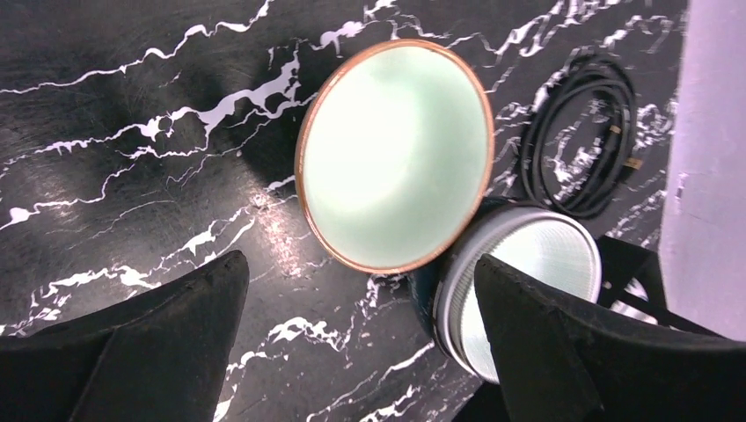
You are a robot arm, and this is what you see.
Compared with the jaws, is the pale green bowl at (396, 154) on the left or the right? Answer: It's right for the pale green bowl at (396, 154).
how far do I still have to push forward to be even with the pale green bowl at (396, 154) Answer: 3.9 inches or so.
